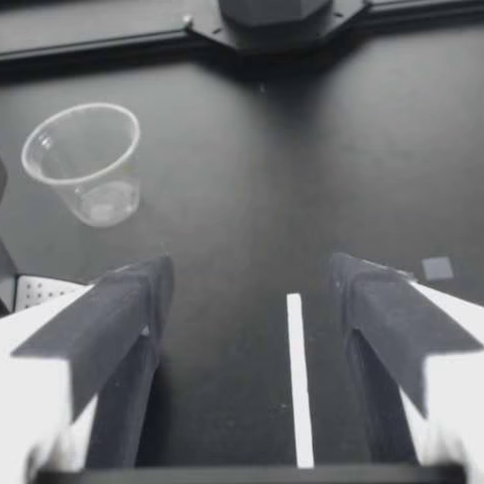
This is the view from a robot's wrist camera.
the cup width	3 inches
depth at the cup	21 inches
